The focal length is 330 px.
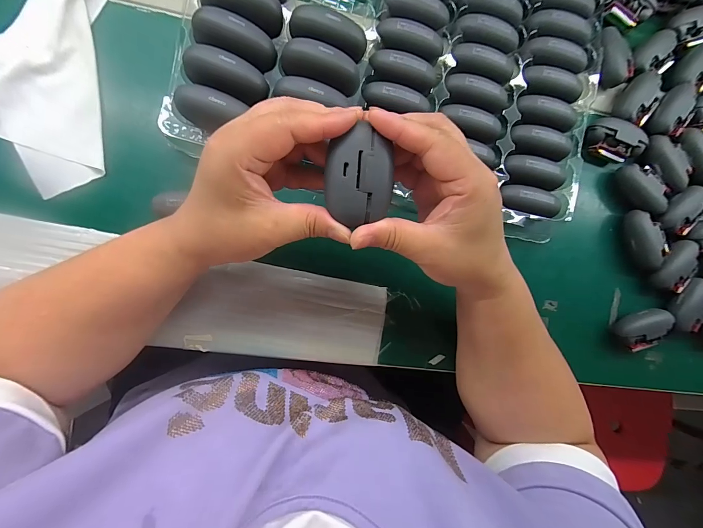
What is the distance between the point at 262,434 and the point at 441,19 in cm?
38.9

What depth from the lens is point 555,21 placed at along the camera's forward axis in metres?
0.33

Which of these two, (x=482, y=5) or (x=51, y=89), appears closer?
(x=51, y=89)

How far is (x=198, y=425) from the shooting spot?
0.22 meters

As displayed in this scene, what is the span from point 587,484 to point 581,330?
168 mm

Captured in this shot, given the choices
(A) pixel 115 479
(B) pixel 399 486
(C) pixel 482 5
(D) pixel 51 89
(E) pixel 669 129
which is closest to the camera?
(A) pixel 115 479

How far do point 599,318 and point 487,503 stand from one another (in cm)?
25.2

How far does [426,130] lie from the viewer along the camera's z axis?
0.669 feet

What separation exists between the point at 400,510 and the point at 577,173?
336 mm

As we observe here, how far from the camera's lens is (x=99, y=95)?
296 millimetres

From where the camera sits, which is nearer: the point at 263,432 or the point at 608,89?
the point at 263,432

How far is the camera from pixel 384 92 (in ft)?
1.00

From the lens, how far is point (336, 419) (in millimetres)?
261

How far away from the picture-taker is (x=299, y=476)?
0.698 feet

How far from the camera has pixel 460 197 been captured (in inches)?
8.31

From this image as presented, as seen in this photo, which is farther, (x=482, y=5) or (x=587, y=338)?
(x=587, y=338)

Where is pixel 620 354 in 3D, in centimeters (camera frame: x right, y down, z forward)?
(29.2, 9.8, 35.8)

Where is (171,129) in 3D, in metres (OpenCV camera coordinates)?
(-0.151, -0.113, 0.277)

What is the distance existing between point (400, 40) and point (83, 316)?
341 millimetres

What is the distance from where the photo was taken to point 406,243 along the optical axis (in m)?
0.22

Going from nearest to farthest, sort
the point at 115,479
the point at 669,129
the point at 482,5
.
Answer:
1. the point at 115,479
2. the point at 482,5
3. the point at 669,129

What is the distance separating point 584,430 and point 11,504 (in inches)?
14.96

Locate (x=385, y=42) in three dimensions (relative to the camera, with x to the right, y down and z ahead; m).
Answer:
(0.033, -0.209, 0.312)
